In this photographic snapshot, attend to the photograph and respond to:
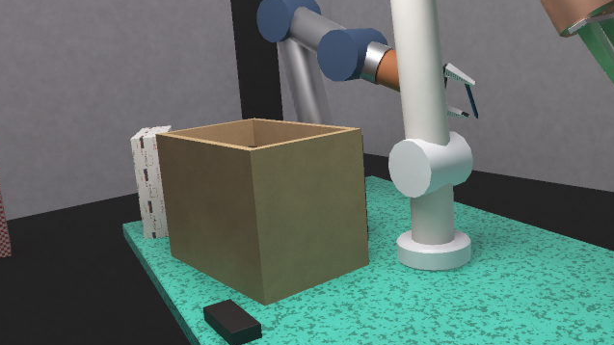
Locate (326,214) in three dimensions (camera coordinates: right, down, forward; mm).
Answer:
(29, 62, 865)

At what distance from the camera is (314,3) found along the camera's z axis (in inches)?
51.00

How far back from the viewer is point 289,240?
32.65 inches

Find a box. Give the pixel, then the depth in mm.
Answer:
[232, 323], 731 mm

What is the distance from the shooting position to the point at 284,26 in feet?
4.06

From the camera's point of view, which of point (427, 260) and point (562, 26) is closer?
point (562, 26)

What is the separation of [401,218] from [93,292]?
74.63 inches

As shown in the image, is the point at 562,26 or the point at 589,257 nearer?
the point at 562,26

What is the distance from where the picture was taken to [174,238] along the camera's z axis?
40.30 inches

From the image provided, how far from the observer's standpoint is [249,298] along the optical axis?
848 mm

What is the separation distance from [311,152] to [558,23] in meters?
0.36

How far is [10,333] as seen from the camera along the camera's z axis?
2287 mm

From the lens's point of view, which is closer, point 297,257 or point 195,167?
point 297,257

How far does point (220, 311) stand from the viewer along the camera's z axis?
0.77m

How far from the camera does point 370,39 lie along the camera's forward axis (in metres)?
1.12

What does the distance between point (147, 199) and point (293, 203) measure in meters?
0.43

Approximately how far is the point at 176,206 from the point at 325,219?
10.87 inches

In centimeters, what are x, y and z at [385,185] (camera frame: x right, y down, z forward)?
(19.1, 3.2, 142.7)
